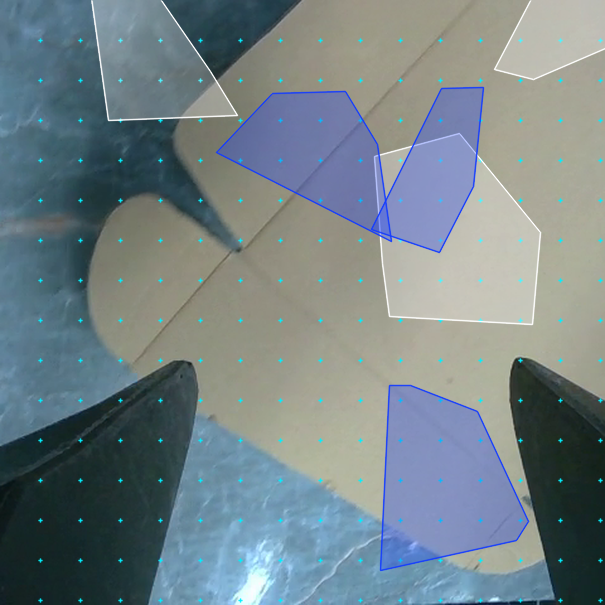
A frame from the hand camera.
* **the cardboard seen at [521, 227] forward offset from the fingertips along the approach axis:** 12.4 cm
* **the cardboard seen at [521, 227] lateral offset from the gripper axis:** 8.5 cm to the right
